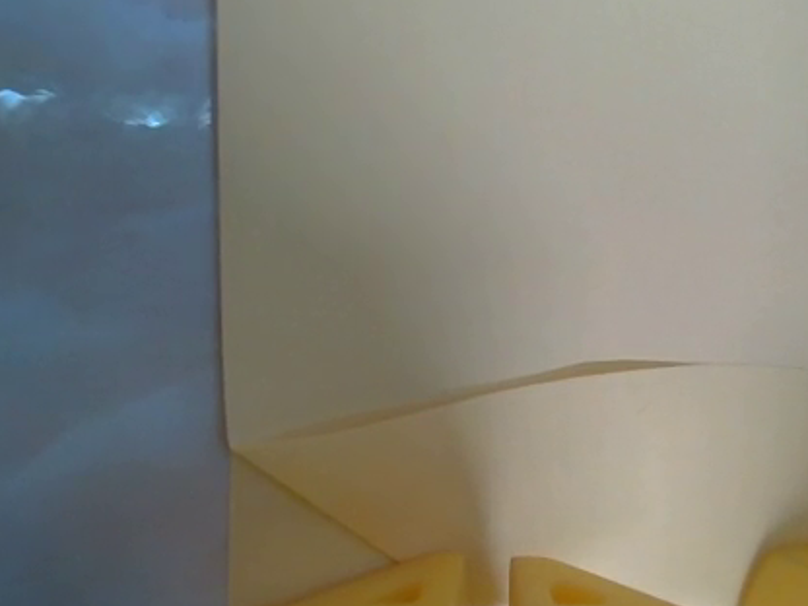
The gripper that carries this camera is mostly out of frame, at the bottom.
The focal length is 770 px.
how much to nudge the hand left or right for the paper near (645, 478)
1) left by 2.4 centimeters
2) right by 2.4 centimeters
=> 2) right by 2.4 centimeters
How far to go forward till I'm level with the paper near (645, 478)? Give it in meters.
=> 0.023 meters.
